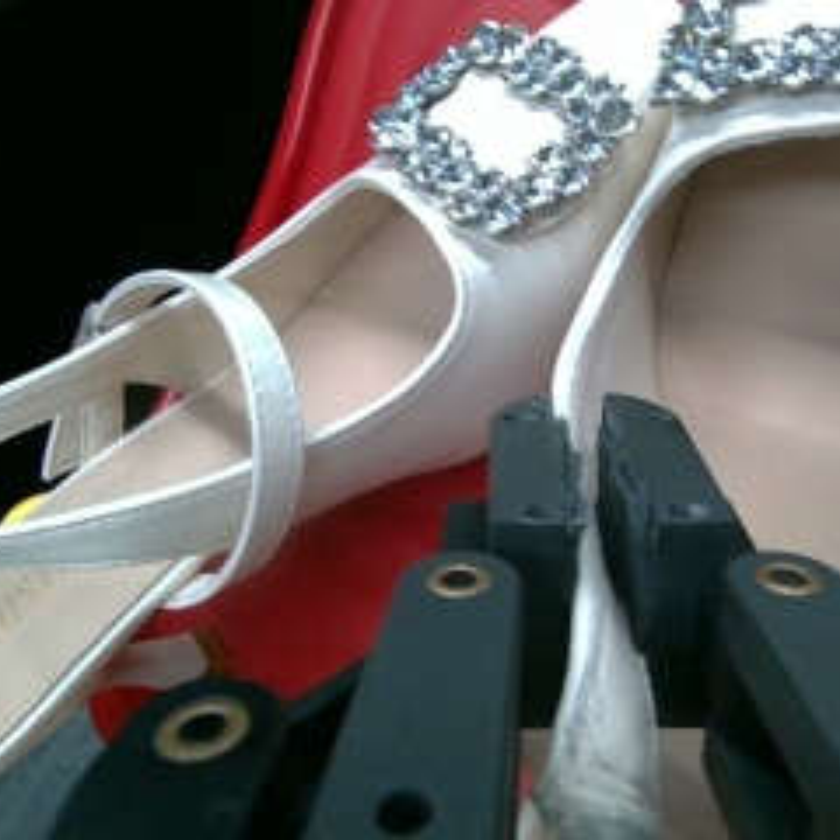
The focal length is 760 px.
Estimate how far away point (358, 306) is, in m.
0.189
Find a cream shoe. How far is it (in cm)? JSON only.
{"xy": [390, 313], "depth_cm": 18.1}
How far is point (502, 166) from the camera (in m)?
0.146
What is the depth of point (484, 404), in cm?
15.2
